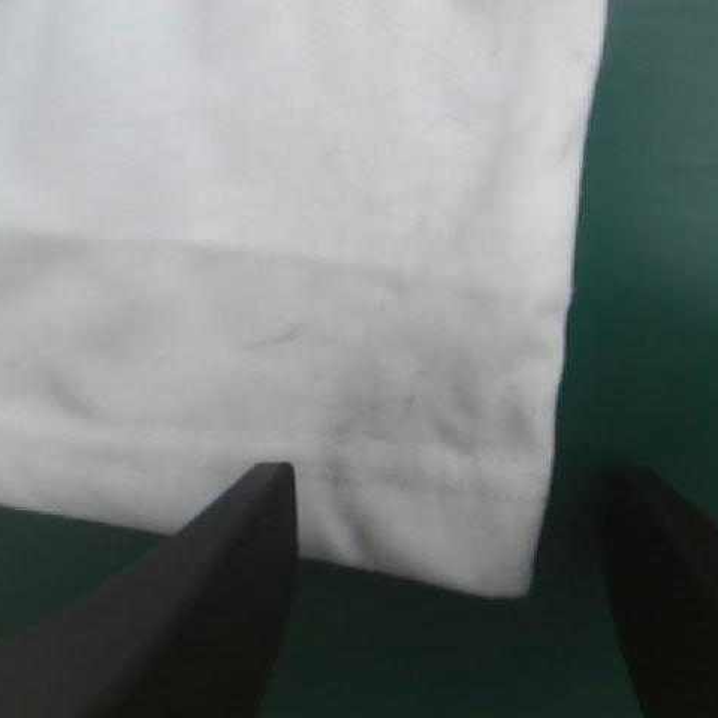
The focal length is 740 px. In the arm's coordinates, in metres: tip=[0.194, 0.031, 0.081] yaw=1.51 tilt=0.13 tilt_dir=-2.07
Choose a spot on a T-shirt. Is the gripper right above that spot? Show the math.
T-shirt: at (268, 225)
Where the gripper would land: (456, 495)
Error right in the image ≈ -0.032 m
Error up in the image ≈ 0.045 m
Image right, in the arm's axes = (cos(yaw), sin(yaw)) = (cos(1.51), sin(1.51)) = (0.061, 0.998)
Image up, in the arm's axes = (-sin(yaw), cos(yaw)) = (-0.998, 0.061)
Move = error right · image right + error up · image up = -0.032 · (0.061, 0.998) + 0.045 · (-0.998, 0.061) = (-0.047, -0.029) m
Goal = tip + move = (0.194, 0.031) + (-0.047, -0.029) = (0.147, 0.002) m
Length of the move = √((-0.047)² + (-0.029)²) = 0.055 m
Lined up (within 0.02 m)? 0.055 ≥ 0.02, so no
